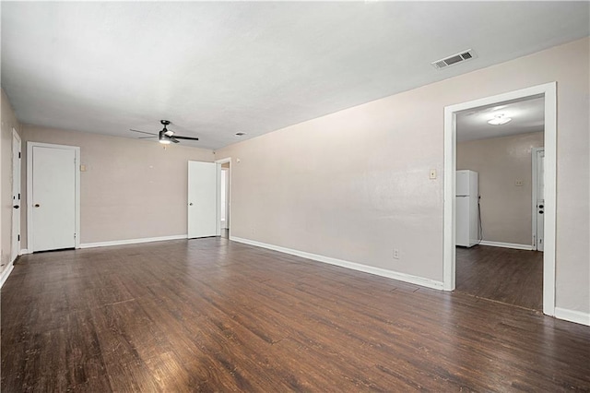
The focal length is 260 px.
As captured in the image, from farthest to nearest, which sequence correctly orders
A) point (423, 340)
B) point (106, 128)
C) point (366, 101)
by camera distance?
point (106, 128), point (366, 101), point (423, 340)

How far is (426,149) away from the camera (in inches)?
135

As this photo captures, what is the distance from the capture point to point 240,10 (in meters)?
2.04

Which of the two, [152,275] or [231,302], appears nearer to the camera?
[231,302]

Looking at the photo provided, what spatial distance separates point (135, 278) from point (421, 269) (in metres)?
3.93

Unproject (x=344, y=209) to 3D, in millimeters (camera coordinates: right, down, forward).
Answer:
(822, 223, 4398)

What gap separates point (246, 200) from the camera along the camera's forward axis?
6.66 metres

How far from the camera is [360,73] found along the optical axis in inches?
122

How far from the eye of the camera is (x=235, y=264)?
4.54 meters

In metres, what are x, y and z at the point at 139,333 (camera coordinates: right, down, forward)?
(-1.30, 1.15, 2.21)

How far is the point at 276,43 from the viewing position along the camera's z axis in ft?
8.20

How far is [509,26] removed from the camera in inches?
87.8

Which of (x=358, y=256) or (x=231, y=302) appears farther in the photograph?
(x=358, y=256)

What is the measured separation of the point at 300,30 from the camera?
7.53 feet

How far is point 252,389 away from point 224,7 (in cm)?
264

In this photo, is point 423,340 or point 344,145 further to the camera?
point 344,145

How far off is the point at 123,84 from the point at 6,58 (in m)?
1.01

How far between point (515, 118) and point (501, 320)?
405cm

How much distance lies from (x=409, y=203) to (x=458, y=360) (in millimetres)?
2072

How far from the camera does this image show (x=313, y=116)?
477 centimetres

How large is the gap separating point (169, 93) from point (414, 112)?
337 cm

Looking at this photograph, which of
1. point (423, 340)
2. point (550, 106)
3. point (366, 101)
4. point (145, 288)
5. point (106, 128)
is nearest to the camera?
point (423, 340)

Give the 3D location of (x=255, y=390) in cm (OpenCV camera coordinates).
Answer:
(-23, 114, 155)
